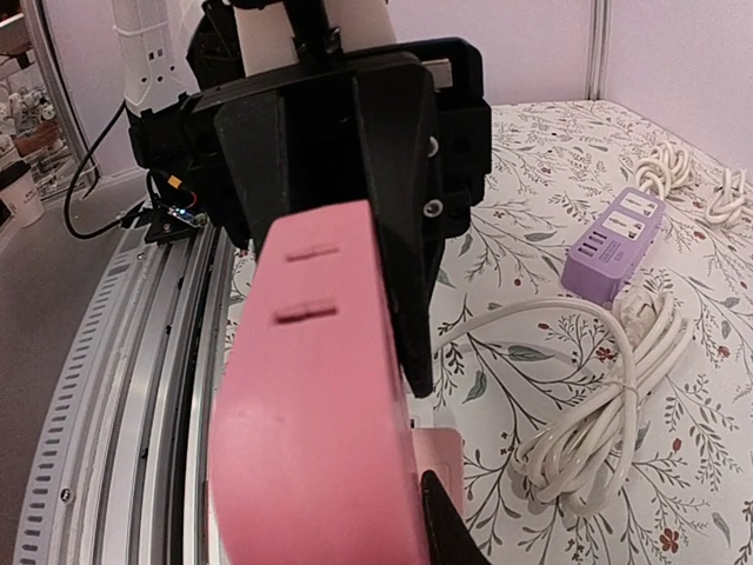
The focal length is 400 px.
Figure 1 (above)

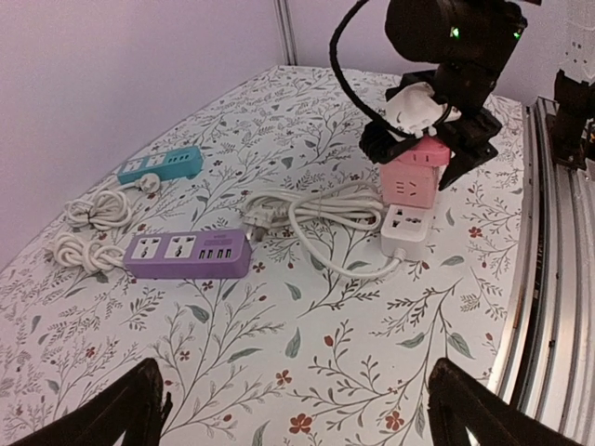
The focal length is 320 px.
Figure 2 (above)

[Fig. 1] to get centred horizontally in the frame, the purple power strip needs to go left.
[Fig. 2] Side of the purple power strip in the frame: left.
